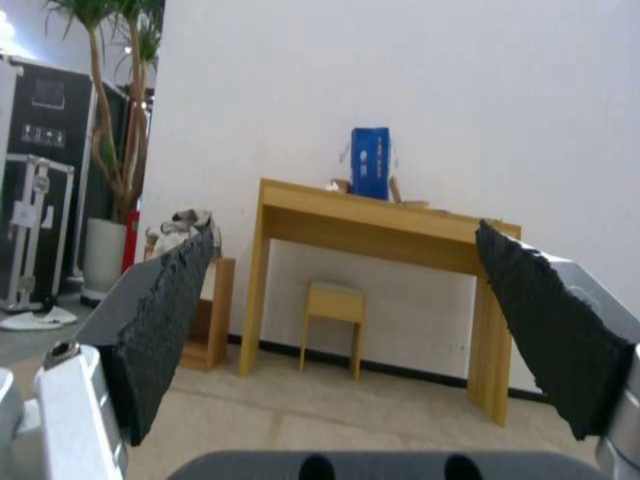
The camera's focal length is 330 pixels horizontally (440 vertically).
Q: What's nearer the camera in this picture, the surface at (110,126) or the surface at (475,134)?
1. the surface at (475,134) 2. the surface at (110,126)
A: 1. the surface at (475,134)
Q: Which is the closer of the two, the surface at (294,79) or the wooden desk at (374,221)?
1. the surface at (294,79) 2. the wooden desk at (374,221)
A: 2. the wooden desk at (374,221)
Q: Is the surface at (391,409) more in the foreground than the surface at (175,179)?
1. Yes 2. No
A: 1. Yes
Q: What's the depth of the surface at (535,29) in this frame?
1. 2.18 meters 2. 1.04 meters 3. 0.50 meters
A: 1. 2.18 meters
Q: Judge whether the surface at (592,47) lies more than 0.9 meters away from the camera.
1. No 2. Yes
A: 2. Yes
